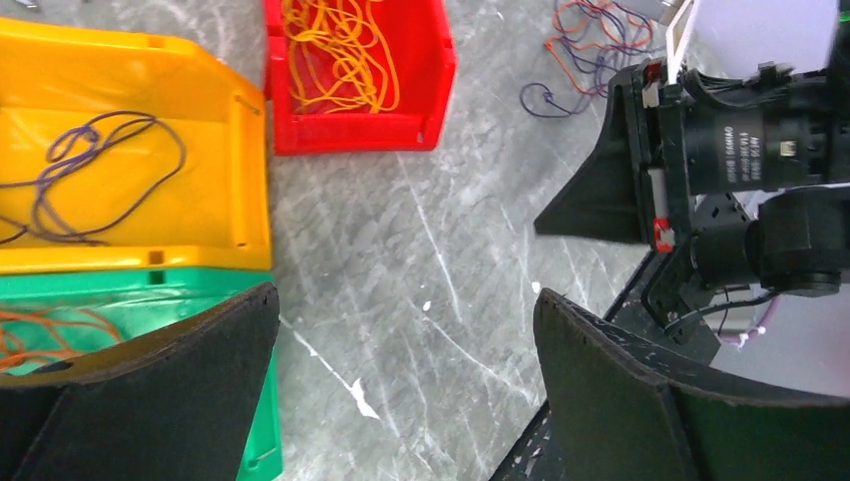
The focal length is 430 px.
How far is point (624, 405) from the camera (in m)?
0.081
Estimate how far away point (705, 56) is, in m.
0.544
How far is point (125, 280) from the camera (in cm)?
19.9
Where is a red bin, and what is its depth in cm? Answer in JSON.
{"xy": [352, 131], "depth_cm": 29.7}
